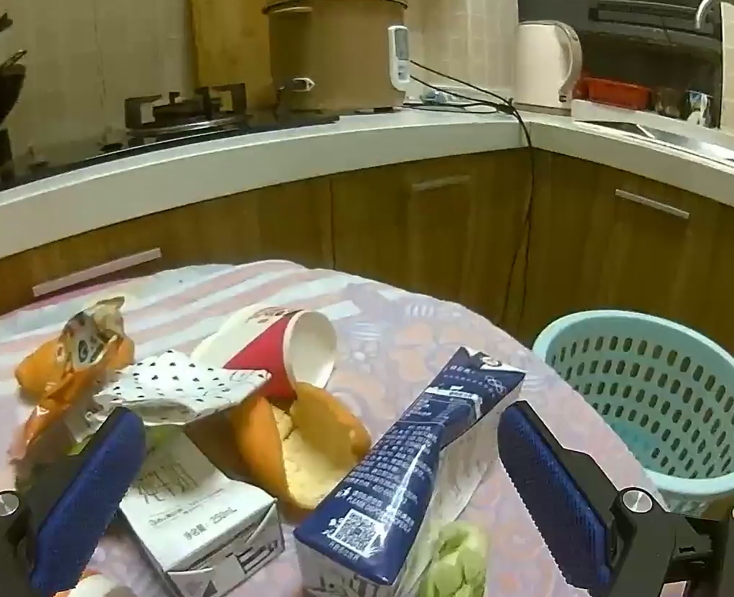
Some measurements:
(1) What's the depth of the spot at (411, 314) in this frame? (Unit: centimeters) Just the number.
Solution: 35.4
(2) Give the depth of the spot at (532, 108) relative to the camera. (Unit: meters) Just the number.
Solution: 0.988
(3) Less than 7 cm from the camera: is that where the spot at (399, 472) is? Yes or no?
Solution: no
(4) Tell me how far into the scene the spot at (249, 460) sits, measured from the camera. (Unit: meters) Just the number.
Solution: 0.198
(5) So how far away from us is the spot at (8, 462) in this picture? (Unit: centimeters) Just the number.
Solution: 18.4
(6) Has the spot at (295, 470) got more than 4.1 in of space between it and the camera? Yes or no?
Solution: yes
